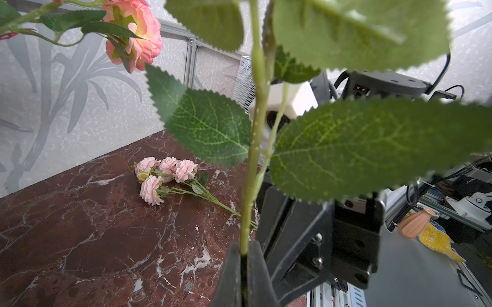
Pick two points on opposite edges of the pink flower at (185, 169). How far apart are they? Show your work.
Actual span ≈ 6.1 cm
Endpoints: (185, 180), (186, 159)
Span in the image = √((186 - 185)² + (180 - 159)²) = 21 px
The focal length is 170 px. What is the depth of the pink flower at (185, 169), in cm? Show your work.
Depth = focal length · actual span / span in the image = 170 · 6.1 / 21 = 49.4 cm
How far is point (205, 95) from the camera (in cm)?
7.2
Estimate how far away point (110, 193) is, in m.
0.466
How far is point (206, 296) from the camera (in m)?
0.353
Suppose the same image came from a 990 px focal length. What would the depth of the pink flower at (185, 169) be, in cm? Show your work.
Depth = focal length · actual span / span in the image = 990 · 6.1 / 21 = 287.6 cm
